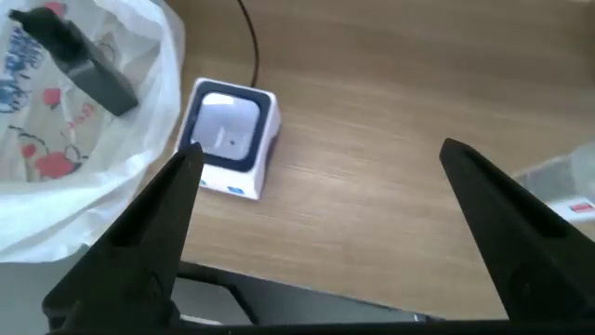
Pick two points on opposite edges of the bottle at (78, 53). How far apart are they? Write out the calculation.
Physical size ≈ 4.1 cm
Edges: (61, 70), (90, 42)
Apparent size = √((90 - 61)² + (70 - 42)²) = 40 px
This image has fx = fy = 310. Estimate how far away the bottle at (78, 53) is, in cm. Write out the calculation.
Distance = focal length · physical size / apparent size = 310 · 4.1 / 40 = 31.8 cm
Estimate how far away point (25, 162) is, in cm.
36.8
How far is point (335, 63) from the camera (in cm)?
42.2
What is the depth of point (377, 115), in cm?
39.7
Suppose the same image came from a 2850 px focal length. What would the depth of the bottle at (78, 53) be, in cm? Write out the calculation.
Distance = focal length · physical size / apparent size = 2850 · 4.1 / 40 = 292.1 cm
